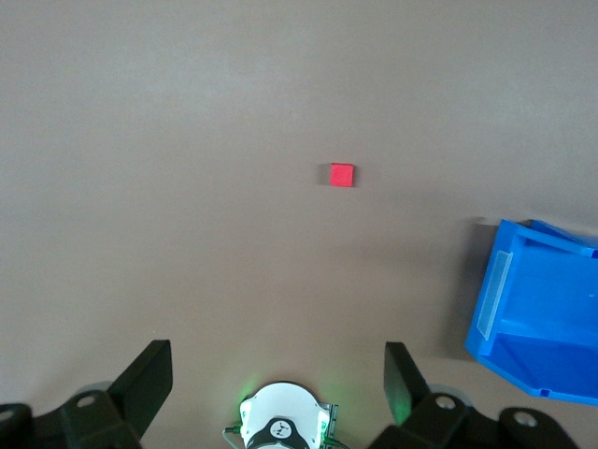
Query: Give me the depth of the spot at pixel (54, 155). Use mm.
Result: roughly 654 millimetres
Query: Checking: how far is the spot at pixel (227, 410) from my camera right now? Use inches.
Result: roughly 30.2 inches
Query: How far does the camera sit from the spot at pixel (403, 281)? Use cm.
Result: roughly 65.6 centimetres
